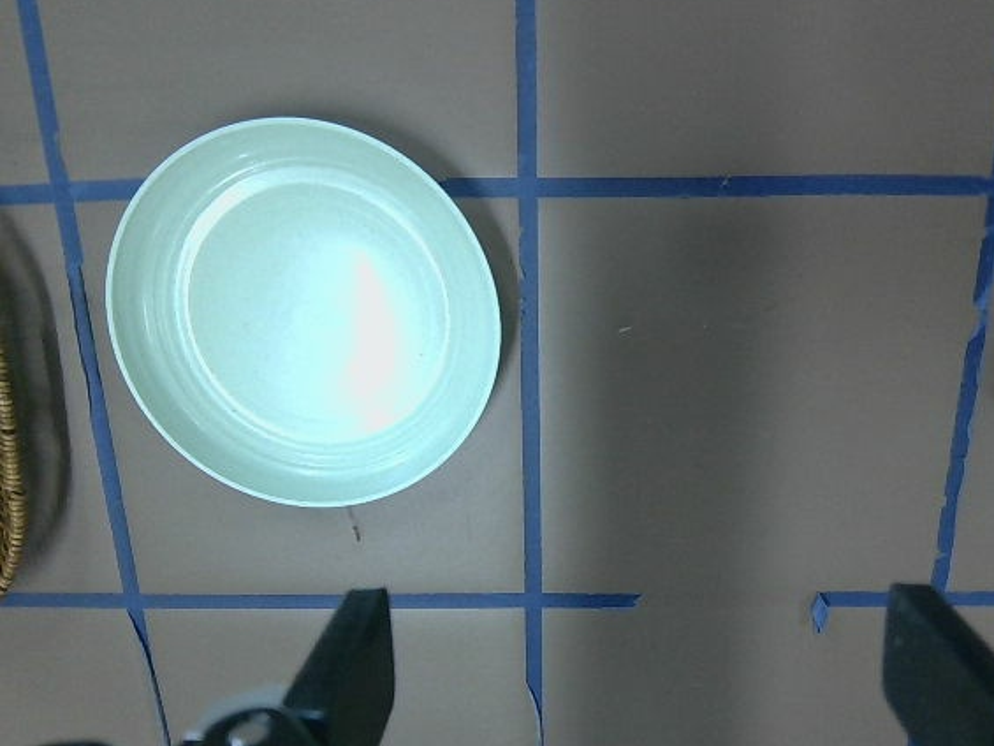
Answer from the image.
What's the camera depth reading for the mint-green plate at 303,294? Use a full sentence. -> Measured from the camera, the mint-green plate at 303,294 is 42.8 centimeters away.
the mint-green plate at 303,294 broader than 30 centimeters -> No.
